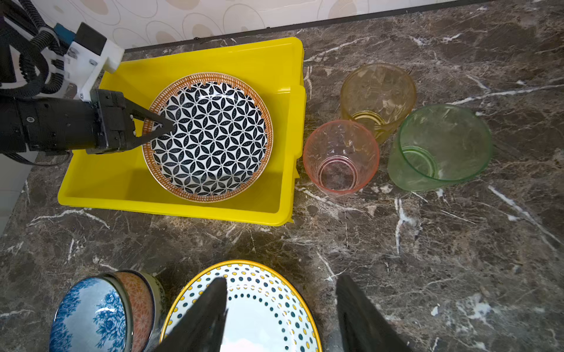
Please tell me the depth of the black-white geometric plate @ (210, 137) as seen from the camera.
13.2 inches.
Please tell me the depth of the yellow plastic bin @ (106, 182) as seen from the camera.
14.0 inches.
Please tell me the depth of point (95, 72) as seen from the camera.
9.8 inches.
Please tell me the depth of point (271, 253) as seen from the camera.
11.9 inches.
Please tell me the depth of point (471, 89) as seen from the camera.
11.7 inches.
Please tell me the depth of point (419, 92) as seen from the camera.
12.5 inches.
